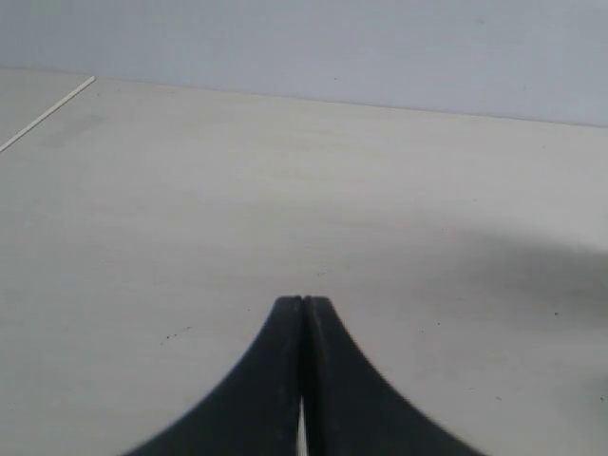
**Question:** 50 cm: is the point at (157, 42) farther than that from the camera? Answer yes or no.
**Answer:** Yes.

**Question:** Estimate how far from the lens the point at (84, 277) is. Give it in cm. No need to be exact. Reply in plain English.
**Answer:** The point at (84, 277) appears at a camera distance of 37 cm.

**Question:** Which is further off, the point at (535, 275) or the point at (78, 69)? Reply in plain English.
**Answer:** Of the pair the point at (535, 275) and the point at (78, 69), the one farther out is the point at (78, 69).

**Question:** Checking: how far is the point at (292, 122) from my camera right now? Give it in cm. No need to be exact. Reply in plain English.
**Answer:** From the viewpoint of this photo, the point at (292, 122) is 61 cm away.

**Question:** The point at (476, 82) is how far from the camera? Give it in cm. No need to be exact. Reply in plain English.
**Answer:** The camera sees the point at (476, 82) at a depth of 63 cm.

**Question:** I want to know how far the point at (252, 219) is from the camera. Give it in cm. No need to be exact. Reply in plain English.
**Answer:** The camera is separated from the point at (252, 219) by 44 cm.

